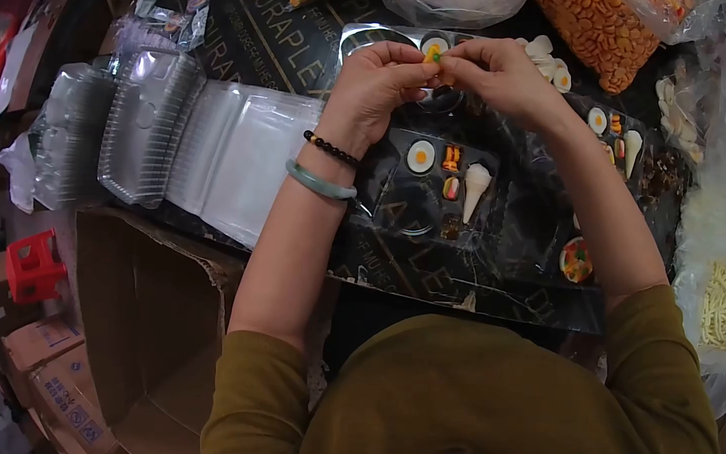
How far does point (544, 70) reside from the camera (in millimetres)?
294

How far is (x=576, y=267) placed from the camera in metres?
0.31

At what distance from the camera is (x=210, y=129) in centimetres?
35.8

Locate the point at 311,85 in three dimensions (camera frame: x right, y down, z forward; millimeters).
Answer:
(-67, -174, 350)

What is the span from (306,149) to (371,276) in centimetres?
17.2

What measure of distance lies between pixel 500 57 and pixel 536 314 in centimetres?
30.8

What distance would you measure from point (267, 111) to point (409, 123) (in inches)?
7.00

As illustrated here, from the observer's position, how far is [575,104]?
12.26 inches

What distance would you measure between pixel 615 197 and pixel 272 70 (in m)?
0.41

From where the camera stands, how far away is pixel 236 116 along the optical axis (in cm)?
35.4

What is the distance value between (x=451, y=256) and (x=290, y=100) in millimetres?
275

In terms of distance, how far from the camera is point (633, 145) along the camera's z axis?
28.4 cm

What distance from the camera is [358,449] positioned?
0.553 ft

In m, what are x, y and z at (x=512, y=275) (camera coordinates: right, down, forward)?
(0.182, 0.059, 0.341)

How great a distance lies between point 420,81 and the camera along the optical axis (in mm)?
260

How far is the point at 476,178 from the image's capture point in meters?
0.32

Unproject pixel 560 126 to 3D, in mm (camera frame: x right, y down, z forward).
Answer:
(158, -85, 203)
